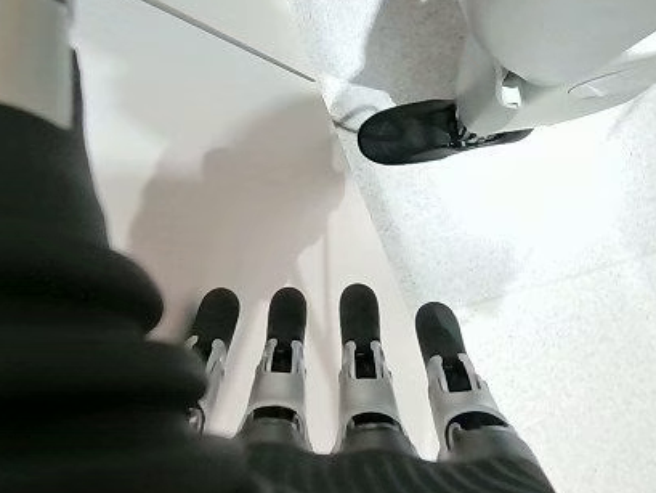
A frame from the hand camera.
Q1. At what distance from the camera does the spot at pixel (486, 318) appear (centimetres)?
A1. around 59.0 cm

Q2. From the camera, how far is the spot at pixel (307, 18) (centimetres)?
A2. around 48.4 cm

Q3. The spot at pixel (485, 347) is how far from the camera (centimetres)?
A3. around 59.7 cm

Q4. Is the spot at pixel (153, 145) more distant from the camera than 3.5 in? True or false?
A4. true

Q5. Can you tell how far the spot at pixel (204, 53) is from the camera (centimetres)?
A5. around 20.0 cm

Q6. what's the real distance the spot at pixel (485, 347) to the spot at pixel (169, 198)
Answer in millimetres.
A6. around 522 mm

